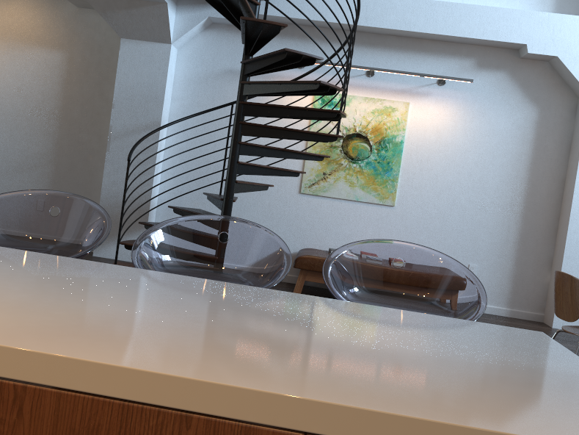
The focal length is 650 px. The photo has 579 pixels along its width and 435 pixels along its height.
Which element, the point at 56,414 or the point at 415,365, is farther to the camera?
the point at 415,365

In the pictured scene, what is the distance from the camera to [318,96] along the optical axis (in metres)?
7.55

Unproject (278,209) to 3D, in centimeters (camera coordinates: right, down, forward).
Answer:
(-13, -10, 765)

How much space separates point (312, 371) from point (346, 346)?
227mm

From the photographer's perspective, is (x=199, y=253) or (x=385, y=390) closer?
(x=385, y=390)

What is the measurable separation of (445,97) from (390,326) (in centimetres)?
630

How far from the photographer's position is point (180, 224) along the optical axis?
2319 mm

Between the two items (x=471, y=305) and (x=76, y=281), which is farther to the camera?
(x=471, y=305)

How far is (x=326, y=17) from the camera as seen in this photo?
7.22 meters

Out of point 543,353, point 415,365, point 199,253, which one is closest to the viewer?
point 415,365

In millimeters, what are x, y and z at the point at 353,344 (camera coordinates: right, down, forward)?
(130, 260, 1342)

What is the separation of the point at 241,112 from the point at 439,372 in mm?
5098

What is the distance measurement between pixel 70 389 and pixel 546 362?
1005 millimetres

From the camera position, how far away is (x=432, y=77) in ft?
23.8

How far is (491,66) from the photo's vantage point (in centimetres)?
744

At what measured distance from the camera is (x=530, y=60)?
741cm

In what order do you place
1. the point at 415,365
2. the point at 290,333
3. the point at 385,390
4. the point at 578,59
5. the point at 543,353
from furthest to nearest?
1. the point at 578,59
2. the point at 543,353
3. the point at 290,333
4. the point at 415,365
5. the point at 385,390

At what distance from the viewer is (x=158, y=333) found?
119cm

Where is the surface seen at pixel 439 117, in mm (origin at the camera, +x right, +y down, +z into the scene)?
(1703, -1135, 7496)

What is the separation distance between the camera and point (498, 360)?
1401 millimetres

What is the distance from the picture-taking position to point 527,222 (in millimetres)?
7493

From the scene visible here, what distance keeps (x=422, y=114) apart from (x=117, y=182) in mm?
3600

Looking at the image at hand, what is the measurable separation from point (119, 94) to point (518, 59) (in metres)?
4.54
